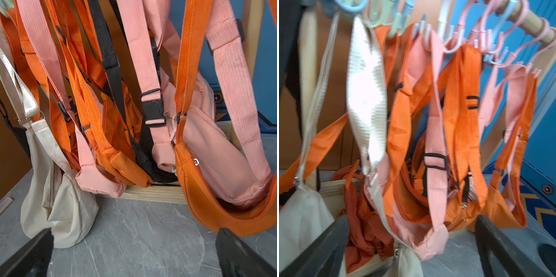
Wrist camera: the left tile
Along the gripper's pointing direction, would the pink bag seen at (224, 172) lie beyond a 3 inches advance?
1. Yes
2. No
1
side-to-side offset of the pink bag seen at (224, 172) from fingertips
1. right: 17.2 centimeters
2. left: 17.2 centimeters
1
